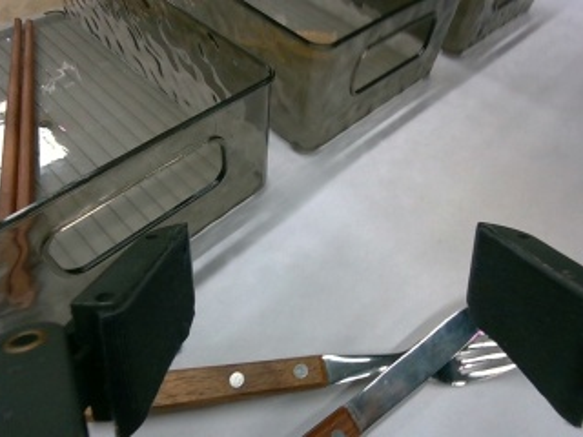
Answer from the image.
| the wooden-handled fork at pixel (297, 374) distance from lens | 16.7 cm |
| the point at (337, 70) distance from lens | 21.4 cm |
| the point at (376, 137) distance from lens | 27.1 cm |
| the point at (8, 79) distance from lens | 27.9 cm |
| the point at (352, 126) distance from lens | 27.4 cm |
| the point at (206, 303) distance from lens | 19.3 cm |
